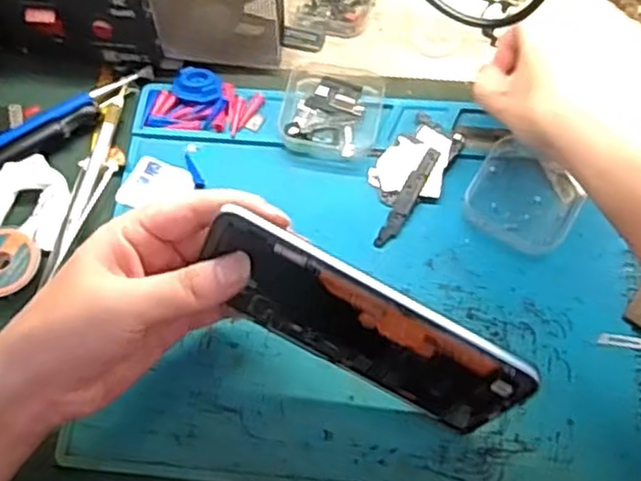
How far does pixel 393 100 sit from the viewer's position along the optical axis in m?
0.456

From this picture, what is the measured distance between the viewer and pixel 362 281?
306mm

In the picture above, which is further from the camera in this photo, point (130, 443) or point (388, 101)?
point (388, 101)

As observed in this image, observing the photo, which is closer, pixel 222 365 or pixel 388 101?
pixel 222 365

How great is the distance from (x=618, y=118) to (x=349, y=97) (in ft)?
0.610

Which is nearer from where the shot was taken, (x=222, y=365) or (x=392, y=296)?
(x=392, y=296)

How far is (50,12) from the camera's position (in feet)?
1.406

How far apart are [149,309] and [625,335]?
0.863 ft

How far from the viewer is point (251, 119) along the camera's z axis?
17.85 inches

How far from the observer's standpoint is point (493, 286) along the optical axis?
40.5 centimetres

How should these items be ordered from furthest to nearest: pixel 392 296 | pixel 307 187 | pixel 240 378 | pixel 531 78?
pixel 307 187 > pixel 240 378 > pixel 531 78 > pixel 392 296

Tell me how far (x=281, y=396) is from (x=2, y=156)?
236 millimetres

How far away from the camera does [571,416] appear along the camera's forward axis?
14.65 inches

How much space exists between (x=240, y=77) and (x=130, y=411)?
0.745 feet

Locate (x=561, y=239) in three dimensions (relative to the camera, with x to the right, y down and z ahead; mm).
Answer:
(143, -1, 408)

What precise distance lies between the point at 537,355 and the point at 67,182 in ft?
0.993

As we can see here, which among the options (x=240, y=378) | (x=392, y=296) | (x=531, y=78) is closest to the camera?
(x=392, y=296)

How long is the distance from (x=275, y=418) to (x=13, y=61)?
1.027 ft

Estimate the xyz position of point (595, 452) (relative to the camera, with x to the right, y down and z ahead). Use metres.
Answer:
(0.145, 0.112, 0.362)

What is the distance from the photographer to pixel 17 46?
18.11 inches

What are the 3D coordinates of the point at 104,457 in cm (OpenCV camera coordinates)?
(-11.5, 11.5, 36.5)

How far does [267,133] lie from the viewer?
0.450m

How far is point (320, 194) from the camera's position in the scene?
17.11 inches
